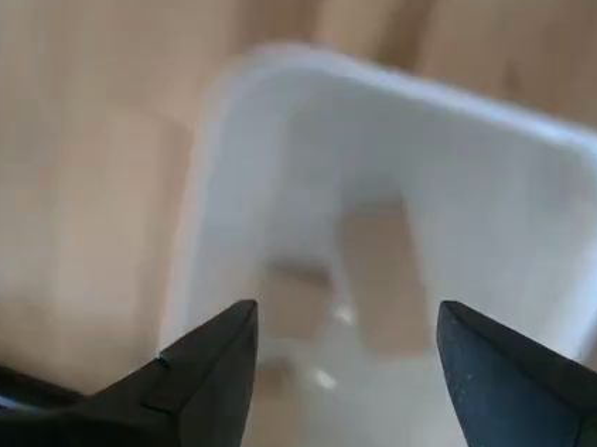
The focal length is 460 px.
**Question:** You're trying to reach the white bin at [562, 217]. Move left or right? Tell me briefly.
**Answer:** That's right.

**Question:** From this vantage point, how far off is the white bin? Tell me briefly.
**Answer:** Somewhere near 20.0cm.

